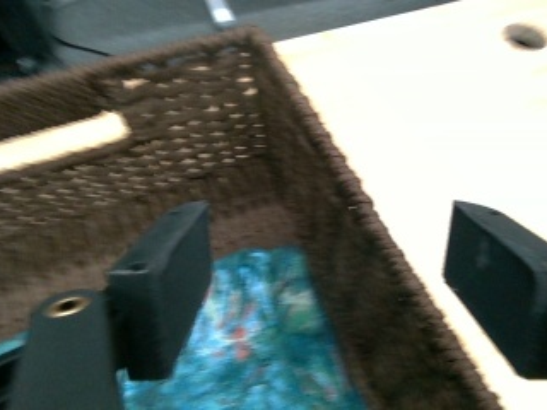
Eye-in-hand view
Between the slot handle at [50, 142] and the cloth at [264, 333], the object deeper in the scene is the slot handle.
Between the point at [363, 53] and the point at [110, 46], the one that lies farther from the camera is the point at [110, 46].
For the point at [279, 376] versus the point at [21, 386], the deeper object is the point at [279, 376].
The camera sees the point at [303, 337] at a depth of 22.7 cm.
distance from the cloth at [264, 333] to the slot handle at [50, 142] is roughly 25.1 cm
The z-distance from the camera to the point at [91, 108] is 20.9 cm.
The z-distance from the camera to the point at [359, 363] is 21.7 cm.
From the point at [279, 376] to the point at [363, 53] it is 32.3 cm.
